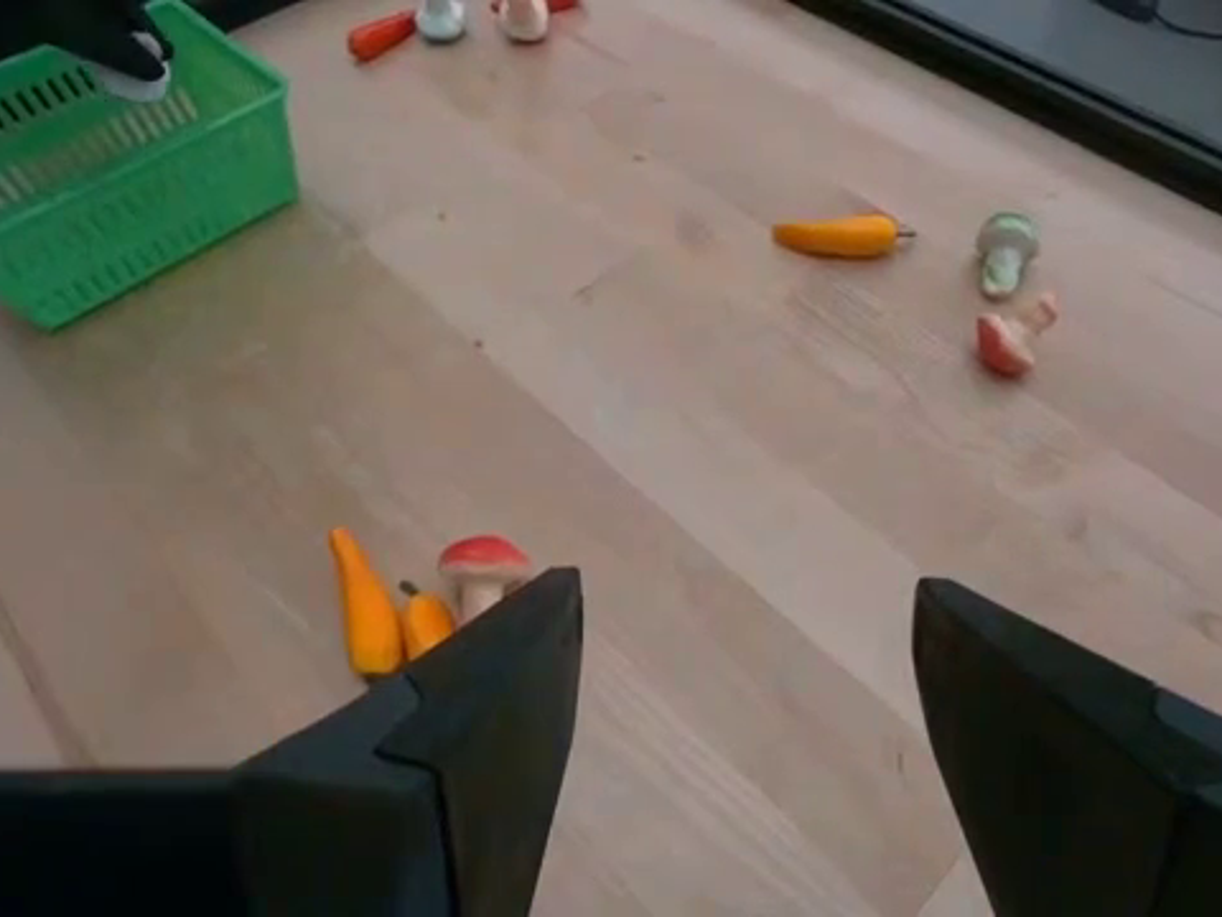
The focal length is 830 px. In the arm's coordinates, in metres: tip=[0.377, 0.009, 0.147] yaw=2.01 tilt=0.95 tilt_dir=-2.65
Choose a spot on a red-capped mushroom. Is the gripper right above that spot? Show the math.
Red-capped mushroom: pixel (1006, 334)
Where the gripper would land: (757, 825)
Gap right in the picture ≈ 0.107 m
Gap up in the picture ≈ 0.175 m
Picture right, in the arm's axes = (cos(yaw), sin(yaw)) = (cos(2.01), sin(2.01)) = (-0.425, 0.905)
Picture up, in the arm's axes = (-sin(yaw), cos(yaw)) = (-0.905, -0.425)
Move = gap right * picture right + gap up * picture up = 0.107 * (-0.425, 0.905) + 0.175 * (-0.905, -0.425) = (-0.204, 0.022) m
Goal = tip + move = (0.377, 0.009) + (-0.204, 0.022) = (0.173, 0.031) m
Length of the move = sqrt((-0.204)^2 + 0.022^2) = 0.205 m
Lined up (within 0.02 m)? 0.205 >= 0.02, so no
